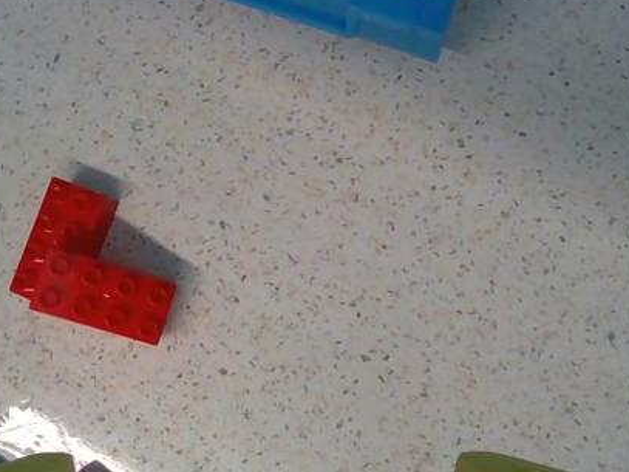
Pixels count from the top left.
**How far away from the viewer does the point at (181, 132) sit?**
317 millimetres or so.

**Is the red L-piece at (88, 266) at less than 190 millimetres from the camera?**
No

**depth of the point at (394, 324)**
Depth: 295 millimetres.

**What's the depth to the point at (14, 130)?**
326 millimetres, roughly.

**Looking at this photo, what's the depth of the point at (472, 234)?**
Roughly 297 millimetres from the viewpoint.

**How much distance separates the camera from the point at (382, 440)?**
Approximately 290 millimetres.

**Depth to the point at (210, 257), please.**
It's 308 millimetres away.

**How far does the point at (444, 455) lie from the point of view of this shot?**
Around 286 millimetres.

